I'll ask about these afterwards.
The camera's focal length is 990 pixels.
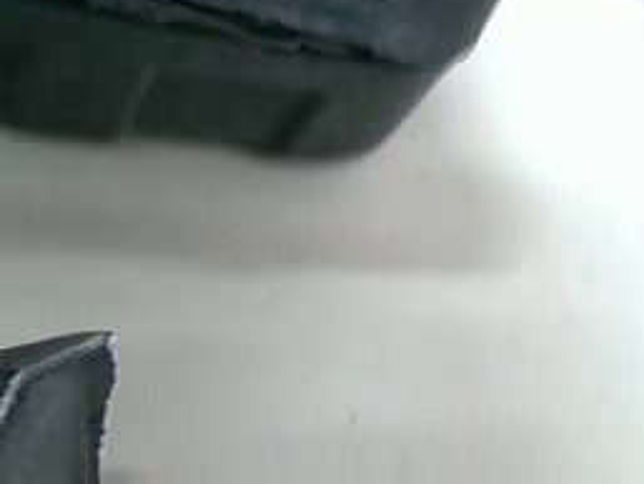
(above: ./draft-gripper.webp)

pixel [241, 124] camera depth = 6.3 inches
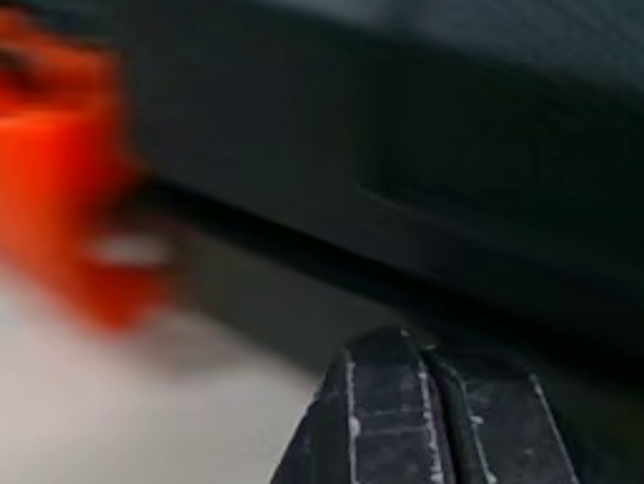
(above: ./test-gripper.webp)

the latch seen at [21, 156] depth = 4.6 inches
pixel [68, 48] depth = 4.6 inches
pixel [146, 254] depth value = 5.1 inches
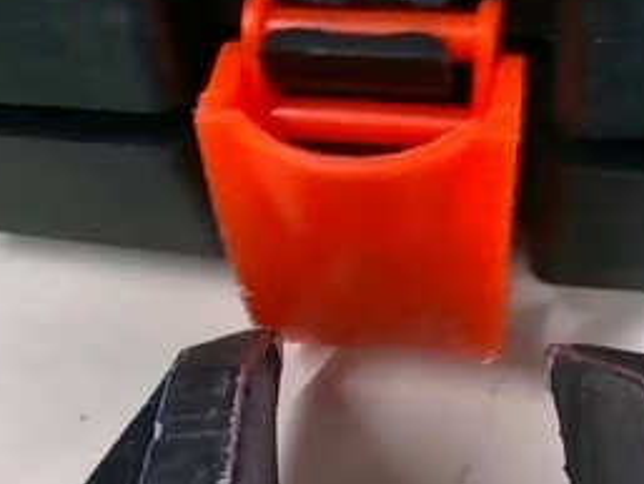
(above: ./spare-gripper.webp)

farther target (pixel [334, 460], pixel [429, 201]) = Pixel [334, 460]
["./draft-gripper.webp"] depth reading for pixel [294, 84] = 6.1 inches
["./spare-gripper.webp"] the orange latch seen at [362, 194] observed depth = 3.3 inches
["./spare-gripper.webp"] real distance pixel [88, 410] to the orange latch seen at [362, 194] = 1.9 inches
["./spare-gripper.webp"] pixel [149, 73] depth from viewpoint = 3.3 inches
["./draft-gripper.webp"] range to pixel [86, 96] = 5.6 inches
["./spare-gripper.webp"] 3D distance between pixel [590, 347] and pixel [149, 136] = 1.9 inches
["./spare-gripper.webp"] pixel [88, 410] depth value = 4.5 inches
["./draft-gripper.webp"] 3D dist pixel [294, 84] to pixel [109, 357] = 2.5 inches
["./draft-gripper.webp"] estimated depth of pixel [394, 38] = 6.3 inches
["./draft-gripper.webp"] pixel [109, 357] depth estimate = 4.3 inches
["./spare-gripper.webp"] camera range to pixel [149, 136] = 3.6 inches
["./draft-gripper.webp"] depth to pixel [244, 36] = 5.7 inches
